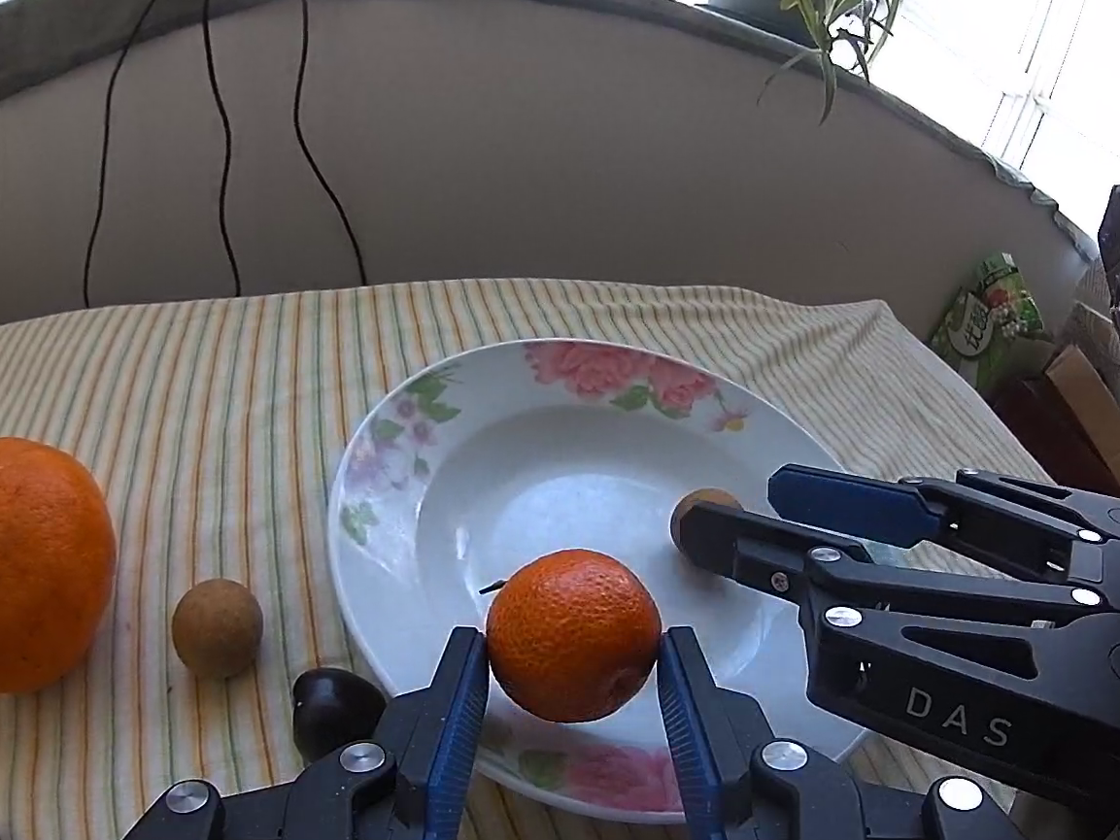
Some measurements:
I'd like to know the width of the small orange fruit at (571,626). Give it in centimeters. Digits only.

3.4

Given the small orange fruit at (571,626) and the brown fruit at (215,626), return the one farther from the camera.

brown fruit

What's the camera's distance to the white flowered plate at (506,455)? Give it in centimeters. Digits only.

20.1

